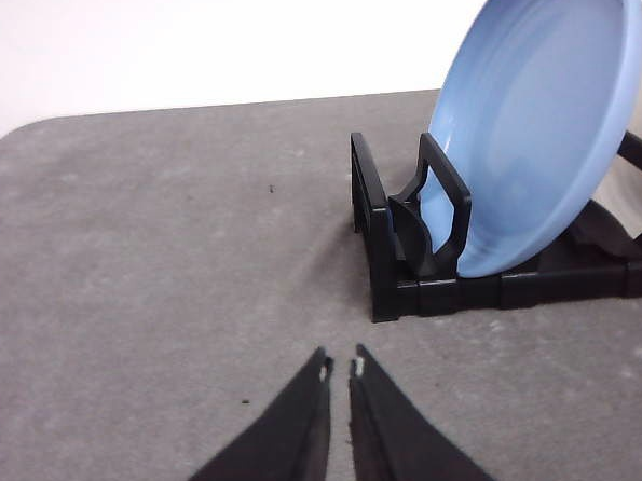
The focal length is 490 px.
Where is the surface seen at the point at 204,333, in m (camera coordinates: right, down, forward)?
(-0.071, 0.057, 0.302)

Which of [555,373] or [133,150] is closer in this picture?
[555,373]

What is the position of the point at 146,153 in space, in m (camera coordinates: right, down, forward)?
(-0.196, -0.097, 0.562)

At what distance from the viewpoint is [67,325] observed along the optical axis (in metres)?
0.32

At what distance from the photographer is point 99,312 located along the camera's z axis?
32.7 centimetres

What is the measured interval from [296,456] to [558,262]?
0.28 meters

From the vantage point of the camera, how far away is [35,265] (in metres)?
0.38

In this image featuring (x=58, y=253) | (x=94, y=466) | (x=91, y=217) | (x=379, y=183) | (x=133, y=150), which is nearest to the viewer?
(x=94, y=466)

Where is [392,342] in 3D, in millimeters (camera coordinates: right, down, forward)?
(42, 60, 284)

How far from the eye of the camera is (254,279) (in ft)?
1.13

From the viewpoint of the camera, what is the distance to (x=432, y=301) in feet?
0.97

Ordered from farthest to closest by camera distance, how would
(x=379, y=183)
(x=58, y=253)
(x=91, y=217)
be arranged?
1. (x=91, y=217)
2. (x=58, y=253)
3. (x=379, y=183)

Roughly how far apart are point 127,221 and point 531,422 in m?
0.35

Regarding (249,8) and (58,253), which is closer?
(58,253)

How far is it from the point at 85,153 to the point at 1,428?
1.275 feet

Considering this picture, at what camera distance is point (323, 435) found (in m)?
0.09

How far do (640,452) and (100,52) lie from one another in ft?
2.33

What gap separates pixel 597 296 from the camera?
0.989 feet

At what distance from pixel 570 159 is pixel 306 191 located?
249 mm

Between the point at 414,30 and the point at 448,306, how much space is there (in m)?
0.49

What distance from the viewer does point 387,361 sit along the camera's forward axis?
0.27 meters

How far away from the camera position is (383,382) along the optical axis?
0.333 feet

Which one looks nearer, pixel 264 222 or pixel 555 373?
pixel 555 373
